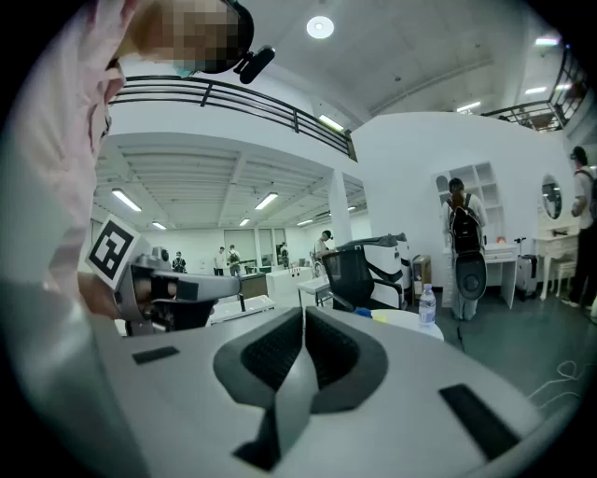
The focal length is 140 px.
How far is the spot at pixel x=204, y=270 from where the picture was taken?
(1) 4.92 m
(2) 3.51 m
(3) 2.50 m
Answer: (1) 4.92 m
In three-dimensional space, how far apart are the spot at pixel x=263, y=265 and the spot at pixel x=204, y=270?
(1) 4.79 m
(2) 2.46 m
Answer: (2) 2.46 m
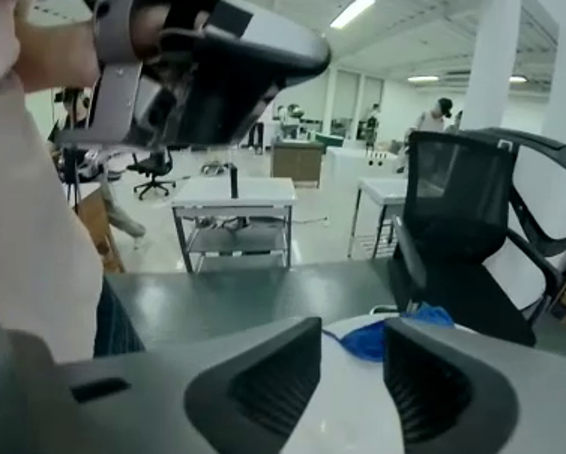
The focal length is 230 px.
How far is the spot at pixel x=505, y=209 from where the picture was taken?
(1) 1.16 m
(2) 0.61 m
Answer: (2) 0.61 m
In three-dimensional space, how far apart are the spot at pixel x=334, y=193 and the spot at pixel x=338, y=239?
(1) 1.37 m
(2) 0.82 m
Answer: (1) 1.37 m
